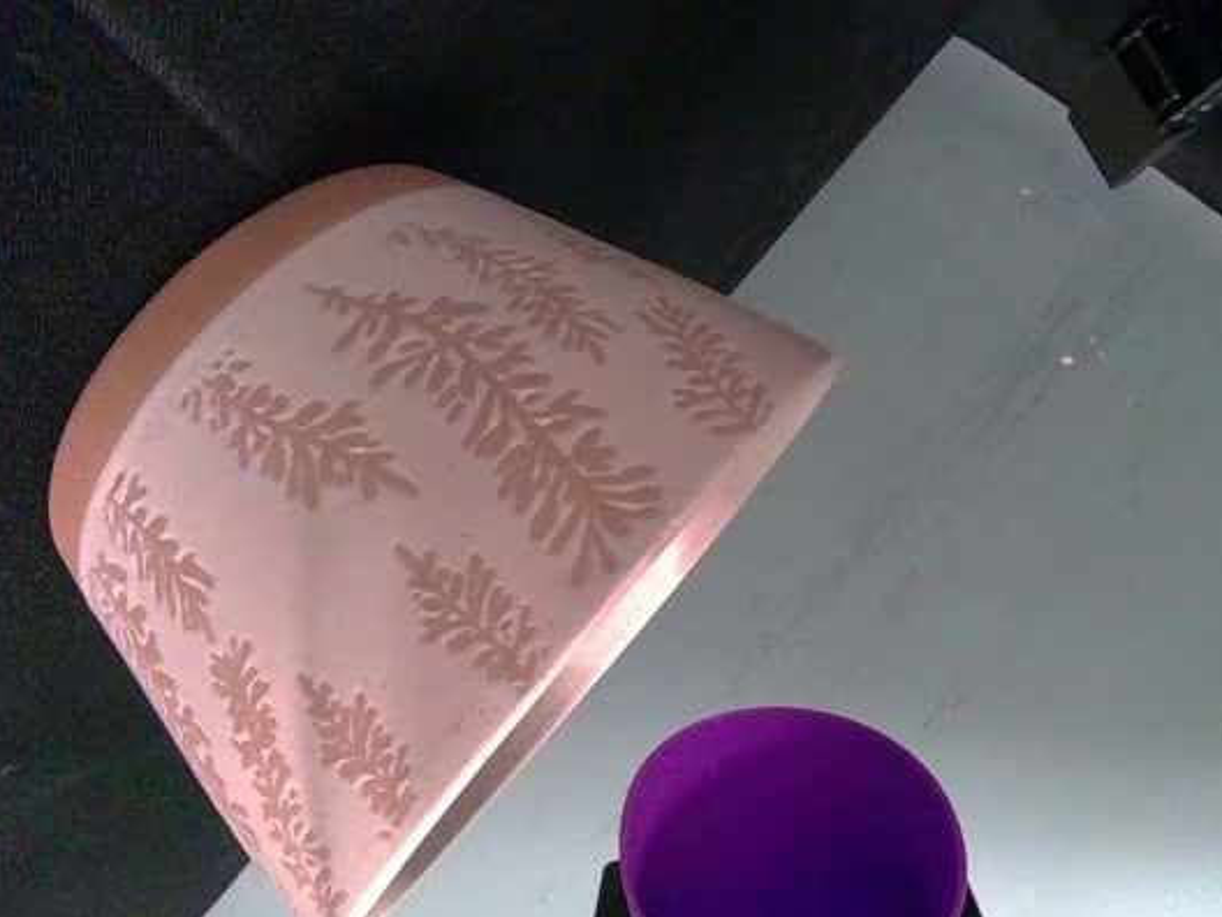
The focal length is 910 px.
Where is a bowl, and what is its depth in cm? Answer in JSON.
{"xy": [422, 512], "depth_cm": 11.1}
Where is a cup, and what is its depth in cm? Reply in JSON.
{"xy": [790, 890], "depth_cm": 16.5}
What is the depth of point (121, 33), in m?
0.096
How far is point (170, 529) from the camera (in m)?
0.121
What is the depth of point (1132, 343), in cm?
74.0
